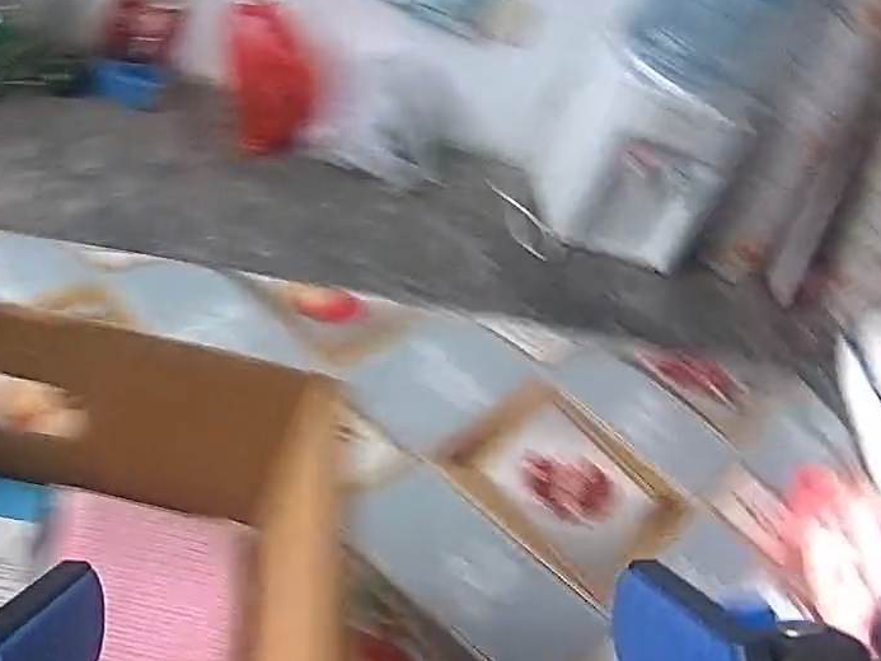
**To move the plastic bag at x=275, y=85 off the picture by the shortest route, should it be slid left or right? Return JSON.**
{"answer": "left"}

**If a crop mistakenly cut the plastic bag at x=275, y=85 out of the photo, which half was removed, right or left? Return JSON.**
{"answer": "left"}

